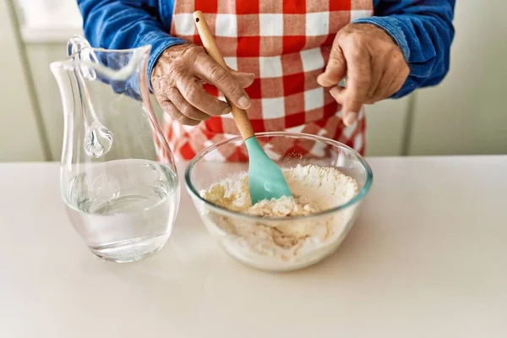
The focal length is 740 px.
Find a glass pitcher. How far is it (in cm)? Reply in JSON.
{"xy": [115, 153], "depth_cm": 88.1}
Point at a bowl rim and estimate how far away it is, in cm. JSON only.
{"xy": [280, 218], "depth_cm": 78.7}
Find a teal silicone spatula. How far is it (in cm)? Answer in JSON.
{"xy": [258, 158], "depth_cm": 93.0}
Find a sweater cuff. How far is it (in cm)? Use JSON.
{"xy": [158, 48], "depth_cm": 101.8}
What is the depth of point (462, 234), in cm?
93.4
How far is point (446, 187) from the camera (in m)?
1.045
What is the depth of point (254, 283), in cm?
85.7
